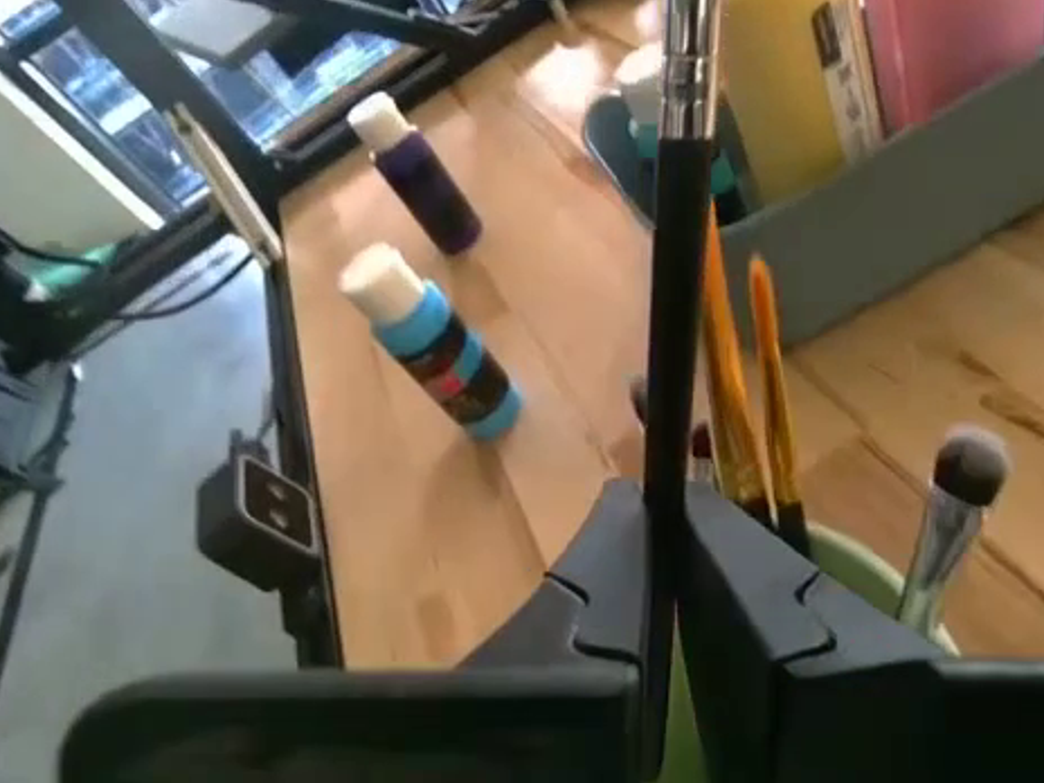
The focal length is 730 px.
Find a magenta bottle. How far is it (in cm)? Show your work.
Position in the image: (408, 160)
Opposite edges: (366, 100), (465, 248)
Size in pixels = sqrt((465 - 366)^2 + (248 - 100)^2) = 178 px
Actual size ≈ 10.2 cm
Depth = focal length * actual size / size in pixels = 730 * 10.2 / 178 = 41.8 cm
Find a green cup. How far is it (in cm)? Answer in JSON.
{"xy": [858, 559], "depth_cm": 12.8}
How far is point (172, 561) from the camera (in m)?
1.799
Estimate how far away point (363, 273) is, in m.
0.288
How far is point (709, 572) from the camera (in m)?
0.078
